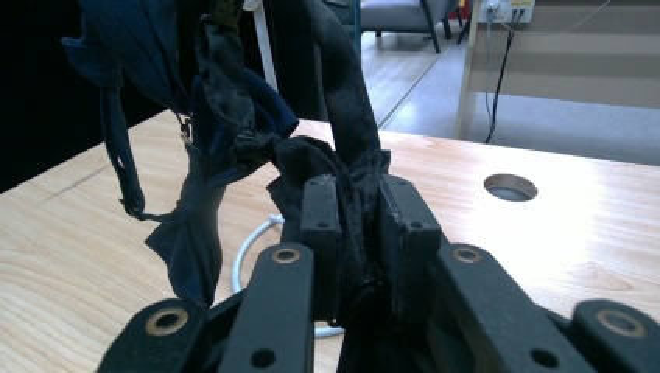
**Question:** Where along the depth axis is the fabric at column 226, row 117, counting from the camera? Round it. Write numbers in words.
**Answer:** Twelve centimetres.

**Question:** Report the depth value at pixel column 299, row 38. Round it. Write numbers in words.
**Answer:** One hundred thirty-four centimetres.

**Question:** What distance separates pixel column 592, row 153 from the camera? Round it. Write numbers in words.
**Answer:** One hundred forty-nine centimetres.

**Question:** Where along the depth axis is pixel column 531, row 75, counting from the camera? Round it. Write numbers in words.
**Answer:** One hundred twenty-four centimetres.

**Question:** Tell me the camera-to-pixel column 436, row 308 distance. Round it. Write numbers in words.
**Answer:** Seven centimetres.

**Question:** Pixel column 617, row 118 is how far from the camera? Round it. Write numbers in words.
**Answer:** One hundred seventy-one centimetres.

